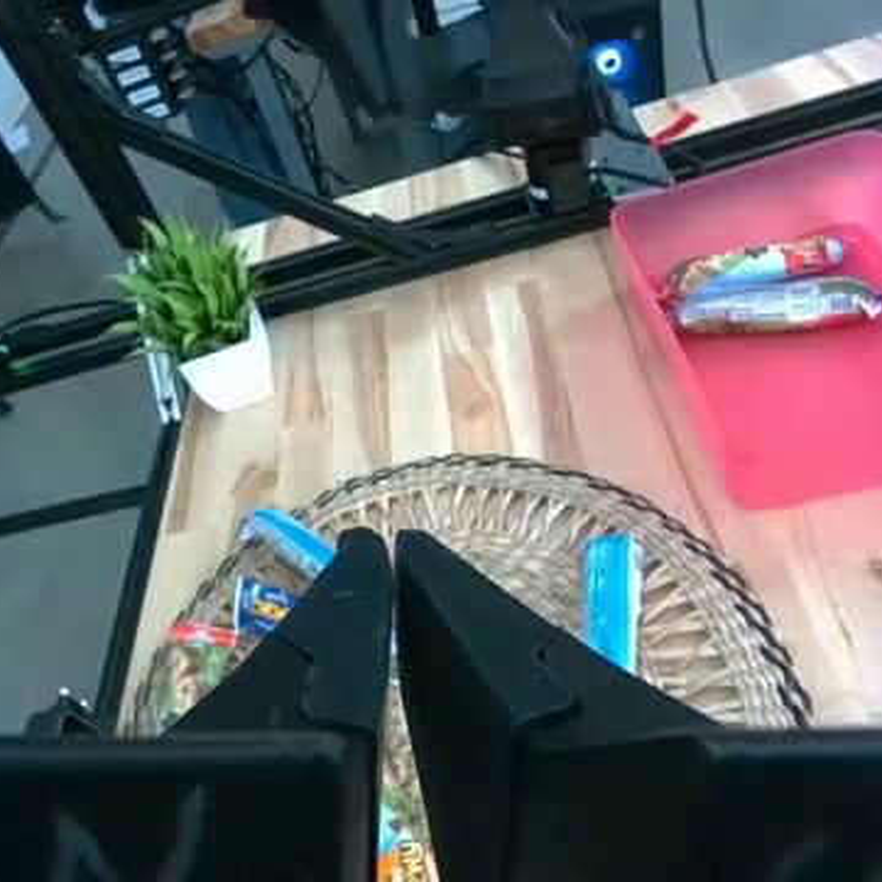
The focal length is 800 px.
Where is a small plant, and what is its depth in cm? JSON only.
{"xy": [189, 280], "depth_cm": 59.5}
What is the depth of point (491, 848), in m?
0.068
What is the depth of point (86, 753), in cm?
3.4
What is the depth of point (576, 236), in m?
0.683
